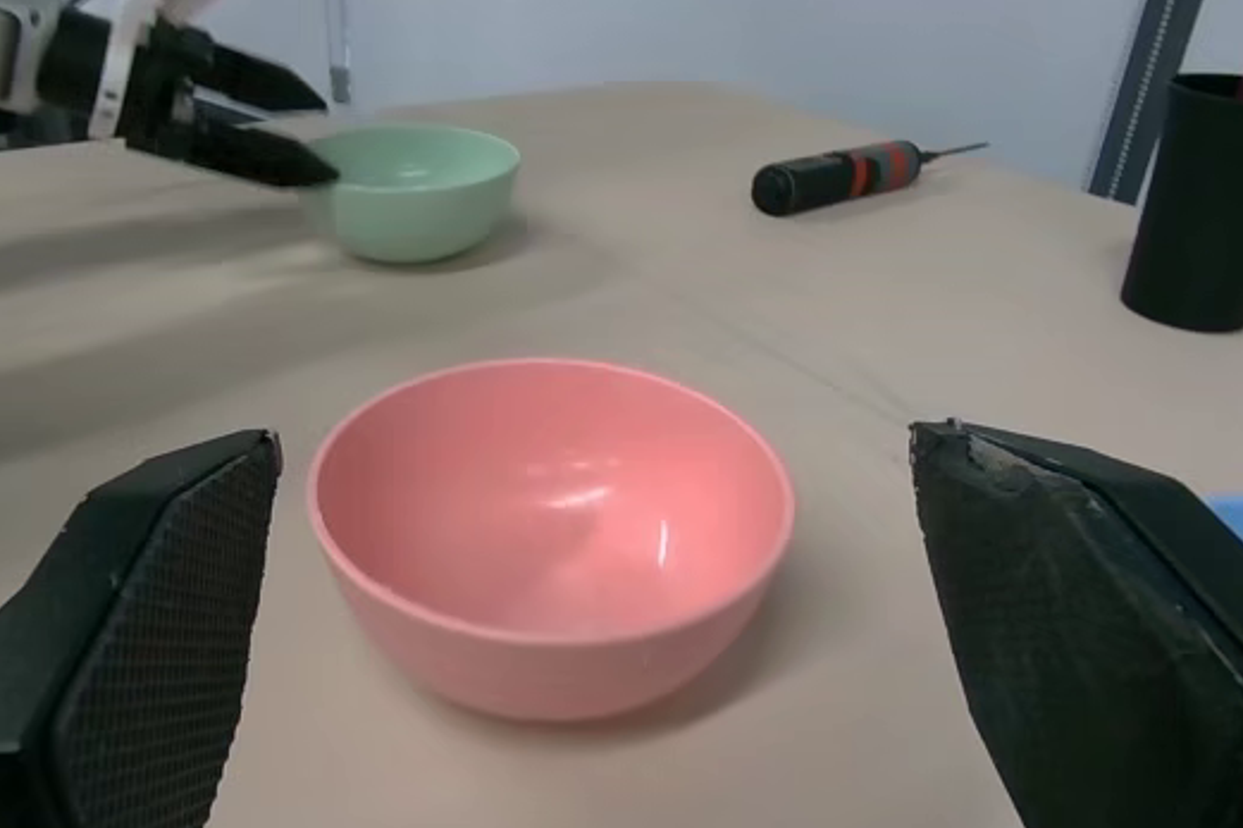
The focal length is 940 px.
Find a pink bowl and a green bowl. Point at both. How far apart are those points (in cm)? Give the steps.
Pink bowl: pixel (552, 533), depth ≈ 30.7 cm
Green bowl: pixel (380, 215), depth ≈ 48.1 cm
Gap in the image plane ≈ 15.1 cm
Depth gap = 48.1 - 30.7 = 17.4 cm
Distance = √(gap in the image plane² + depth gap²) = √(15.1² + 17.4²) = 23.0 cm
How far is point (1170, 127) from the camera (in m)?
0.45
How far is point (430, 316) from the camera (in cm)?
46.3
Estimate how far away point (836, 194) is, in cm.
61.4
